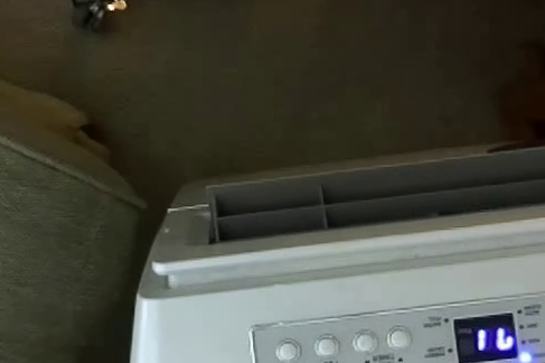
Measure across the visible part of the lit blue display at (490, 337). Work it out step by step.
Actual size ≈ 3.9 cm
Endpoints: (456, 342), (516, 335)
Size in the image = √((516 - 456)² + (342 - 335)²) = 60 px
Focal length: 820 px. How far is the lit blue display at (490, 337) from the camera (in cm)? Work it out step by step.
Depth = focal length × actual size / size in the image = 820 × 3.9 / 60 = 53.3 cm
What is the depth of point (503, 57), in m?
1.304
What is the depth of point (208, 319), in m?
0.547
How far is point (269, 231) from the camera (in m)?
0.606
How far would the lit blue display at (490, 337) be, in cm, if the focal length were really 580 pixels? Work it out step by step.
Depth = focal length × actual size / size in the image = 580 × 3.9 / 60 = 37.7 cm
